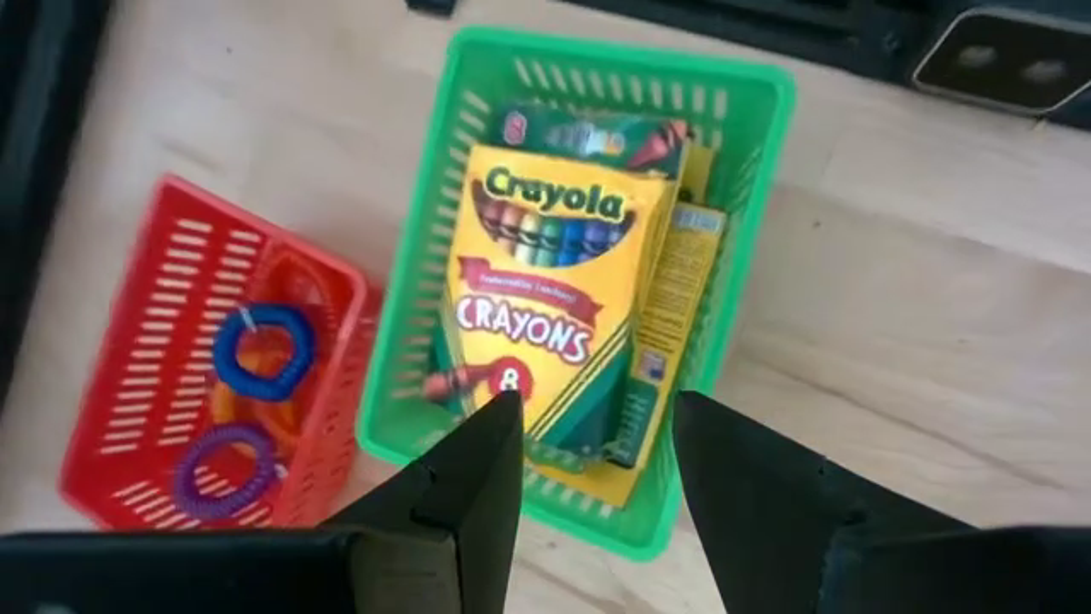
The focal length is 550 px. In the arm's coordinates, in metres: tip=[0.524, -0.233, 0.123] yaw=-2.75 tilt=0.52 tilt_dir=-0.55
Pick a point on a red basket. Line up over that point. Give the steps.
Red basket: pixel (147, 324)
Where the gripper would land: (657, 384)
Error right in the picture: about -0.225 m
Error up in the picture: about 0.025 m
Picture right, in the arm's axes = (cos(yaw), sin(yaw)) = (cos(-2.75), sin(-2.75)) = (-0.924, -0.382)
Picture up, in the arm's axes = (-sin(yaw), cos(yaw)) = (0.382, -0.924)
Move = error right * picture right + error up * picture up = -0.225 * (-0.924, -0.382) + 0.025 * (0.382, -0.924) = (0.217, 0.063) m
Target = tip + move = (0.524, -0.233) + (0.217, 0.063) = (0.741, -0.170) m
Distance to move = sqrt(0.217^2 + 0.063^2) = 0.226 m
Lined up to begin with (within 0.02 m)? 0.226 >= 0.02, so no
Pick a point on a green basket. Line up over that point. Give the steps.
Green basket: pixel (406, 292)
Where the gripper would land: (657, 384)
Error right in the picture: about -0.082 m
Error up in the picture: about 0.032 m
Picture right, in the arm's axes = (cos(yaw), sin(yaw)) = (cos(-2.75), sin(-2.75)) = (-0.924, -0.382)
Picture up, in the arm's axes = (-sin(yaw), cos(yaw)) = (0.382, -0.924)
Move = error right * picture right + error up * picture up = -0.082 * (-0.924, -0.382) + 0.032 * (0.382, -0.924) = (0.088, 0.002) m
Target = tip + move = (0.524, -0.233) + (0.088, 0.002) = (0.612, -0.231) m
Distance to move = sqrt(0.088^2 + 0.002^2) = 0.088 m
Lined up to begin with (within 0.02 m)? 0.088 >= 0.02, so no
